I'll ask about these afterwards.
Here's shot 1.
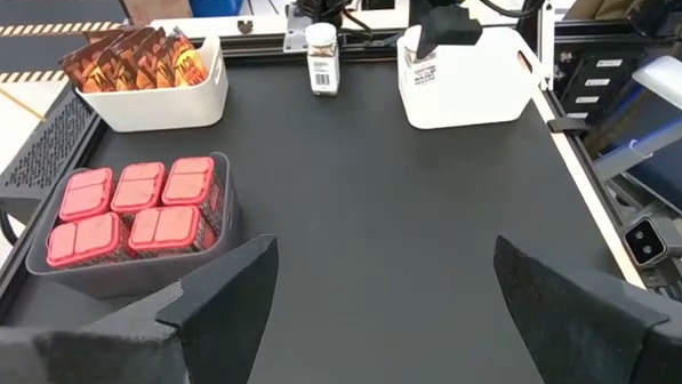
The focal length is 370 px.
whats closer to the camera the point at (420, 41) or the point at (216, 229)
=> The point at (216, 229), I think.
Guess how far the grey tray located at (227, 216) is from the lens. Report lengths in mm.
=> The grey tray located at (227, 216) sits about 402 mm away.
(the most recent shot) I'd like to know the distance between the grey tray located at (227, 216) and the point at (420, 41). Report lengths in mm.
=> Estimated: 333 mm.
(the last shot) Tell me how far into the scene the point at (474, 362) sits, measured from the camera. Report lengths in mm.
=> It's about 365 mm away.
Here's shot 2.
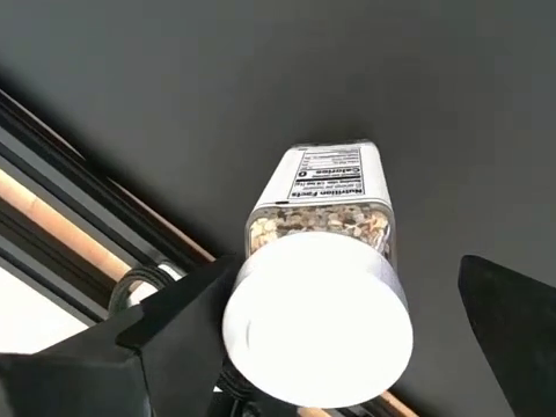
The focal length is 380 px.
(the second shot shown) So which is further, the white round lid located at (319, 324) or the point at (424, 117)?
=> the point at (424, 117)
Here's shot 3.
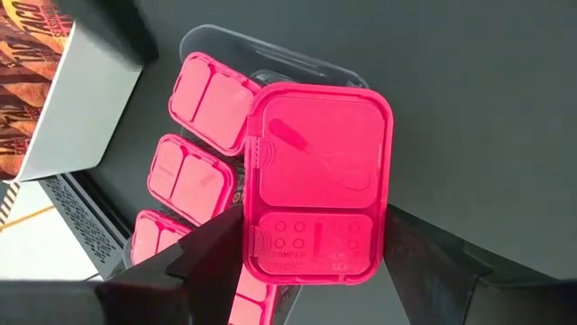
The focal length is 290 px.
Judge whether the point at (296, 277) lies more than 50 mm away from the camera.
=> Yes
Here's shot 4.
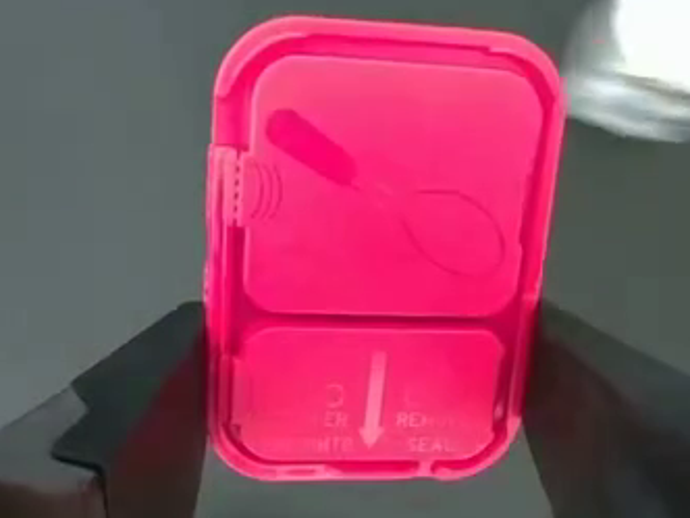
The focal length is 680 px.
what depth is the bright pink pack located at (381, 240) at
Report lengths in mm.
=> It's 92 mm away.
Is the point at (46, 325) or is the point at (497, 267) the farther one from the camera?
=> The point at (46, 325).
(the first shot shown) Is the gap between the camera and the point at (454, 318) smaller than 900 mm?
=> Yes
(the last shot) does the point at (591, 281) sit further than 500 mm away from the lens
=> No
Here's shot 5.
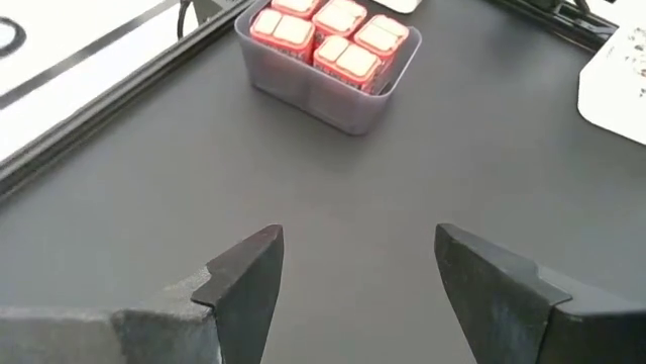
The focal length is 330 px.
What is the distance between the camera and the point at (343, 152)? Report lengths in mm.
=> Depth: 404 mm.
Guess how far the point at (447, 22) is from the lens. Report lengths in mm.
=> Maybe 555 mm.
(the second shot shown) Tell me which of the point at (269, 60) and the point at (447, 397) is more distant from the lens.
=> It would be the point at (447, 397).
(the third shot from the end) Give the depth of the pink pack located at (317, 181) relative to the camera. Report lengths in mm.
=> That's 92 mm.
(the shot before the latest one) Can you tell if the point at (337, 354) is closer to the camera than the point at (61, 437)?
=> No
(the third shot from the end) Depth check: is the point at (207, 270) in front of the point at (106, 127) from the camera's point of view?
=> Yes
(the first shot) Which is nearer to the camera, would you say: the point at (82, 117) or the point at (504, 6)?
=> the point at (504, 6)
